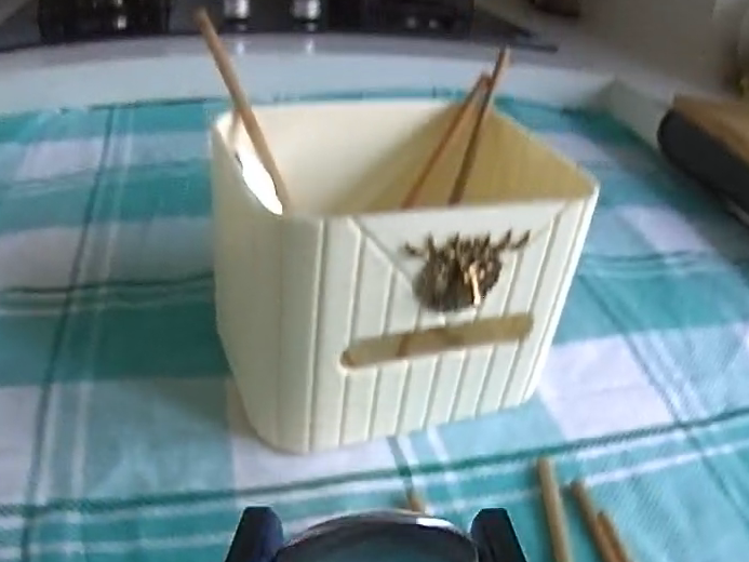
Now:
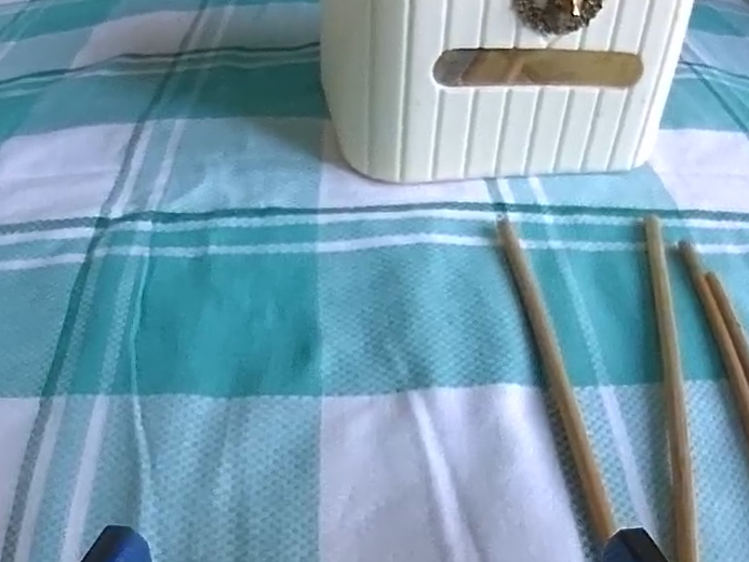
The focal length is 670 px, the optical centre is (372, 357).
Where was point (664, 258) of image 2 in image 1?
[559, 503]
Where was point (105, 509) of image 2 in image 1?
out of view
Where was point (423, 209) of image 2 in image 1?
[334, 484]
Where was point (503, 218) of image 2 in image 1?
[409, 485]
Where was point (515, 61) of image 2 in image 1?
[415, 339]
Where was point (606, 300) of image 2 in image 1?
hidden
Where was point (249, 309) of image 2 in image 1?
out of view
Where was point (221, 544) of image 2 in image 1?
out of view
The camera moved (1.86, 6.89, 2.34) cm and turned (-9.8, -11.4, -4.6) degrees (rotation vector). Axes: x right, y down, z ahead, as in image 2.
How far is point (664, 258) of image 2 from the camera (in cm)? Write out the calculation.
Same point in image 1: (559, 503)
Lens distortion: too large to triangulate
Depth by eye: about 25.9 cm
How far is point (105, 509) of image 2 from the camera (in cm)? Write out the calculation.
Same point in image 1: out of view, so can't triangulate
Depth by eye: about 18.6 cm
